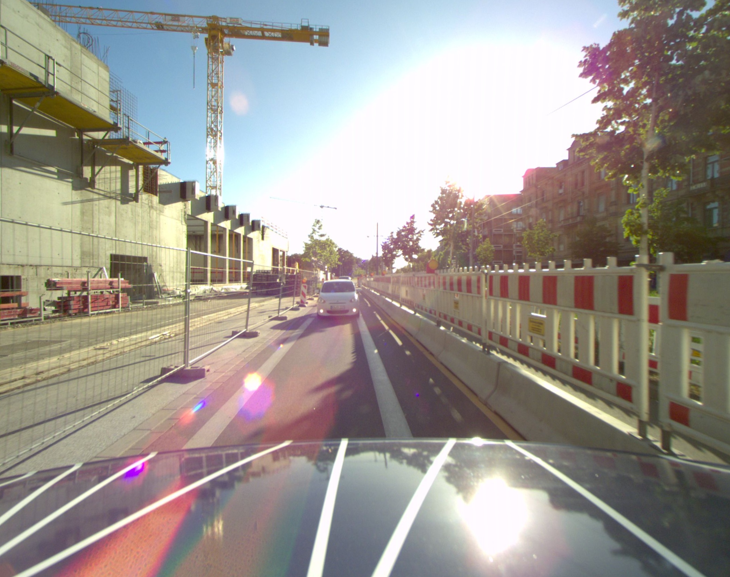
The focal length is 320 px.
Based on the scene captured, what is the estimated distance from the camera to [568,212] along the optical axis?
45.0 m

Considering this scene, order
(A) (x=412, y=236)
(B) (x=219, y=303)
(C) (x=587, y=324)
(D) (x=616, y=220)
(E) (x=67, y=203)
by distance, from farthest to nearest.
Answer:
1. (D) (x=616, y=220)
2. (A) (x=412, y=236)
3. (B) (x=219, y=303)
4. (E) (x=67, y=203)
5. (C) (x=587, y=324)

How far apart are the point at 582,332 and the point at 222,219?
27.6m

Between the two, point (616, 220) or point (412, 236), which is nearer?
point (412, 236)

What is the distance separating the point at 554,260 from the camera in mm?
48115

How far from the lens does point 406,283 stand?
9.65 m

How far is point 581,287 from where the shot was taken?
138 feet

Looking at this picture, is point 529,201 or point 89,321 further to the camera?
point 529,201

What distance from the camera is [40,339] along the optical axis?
23.6 feet

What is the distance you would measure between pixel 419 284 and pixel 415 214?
1833cm

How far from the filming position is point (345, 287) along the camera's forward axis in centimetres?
1466

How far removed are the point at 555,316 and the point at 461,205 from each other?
12.7 m

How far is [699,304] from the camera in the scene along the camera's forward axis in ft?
44.8

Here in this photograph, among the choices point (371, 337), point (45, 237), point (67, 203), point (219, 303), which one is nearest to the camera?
point (371, 337)

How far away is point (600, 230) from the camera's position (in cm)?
3302

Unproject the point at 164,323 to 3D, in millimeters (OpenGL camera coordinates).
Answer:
(-6396, -1124, -9758)

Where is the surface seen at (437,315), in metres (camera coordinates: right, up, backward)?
(1.41, -0.52, -6.40)

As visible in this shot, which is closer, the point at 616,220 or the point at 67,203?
the point at 67,203

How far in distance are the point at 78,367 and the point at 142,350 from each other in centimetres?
153

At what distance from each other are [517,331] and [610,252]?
3290 centimetres

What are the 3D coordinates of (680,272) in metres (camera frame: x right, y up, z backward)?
(27.89, 1.52, -30.18)

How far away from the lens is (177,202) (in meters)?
19.1

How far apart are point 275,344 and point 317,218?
2916 cm
